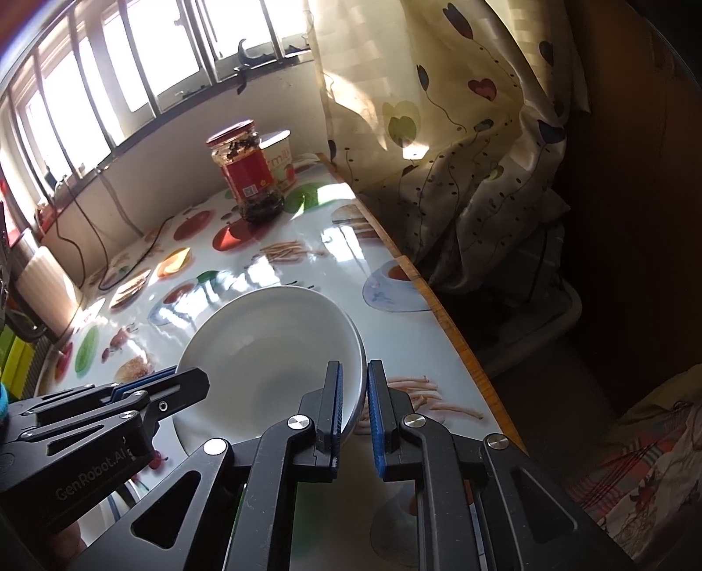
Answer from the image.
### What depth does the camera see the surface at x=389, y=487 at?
Looks like 123 mm.

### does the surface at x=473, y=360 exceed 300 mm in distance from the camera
nope

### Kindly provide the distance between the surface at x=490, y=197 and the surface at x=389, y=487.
Roughly 376 mm.

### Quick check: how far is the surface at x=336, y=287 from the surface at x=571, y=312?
About 598 mm apart.

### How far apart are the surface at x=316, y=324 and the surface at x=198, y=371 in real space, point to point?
Around 71 mm, point to point.

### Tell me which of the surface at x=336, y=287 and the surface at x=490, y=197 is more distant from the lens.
That would be the surface at x=490, y=197.

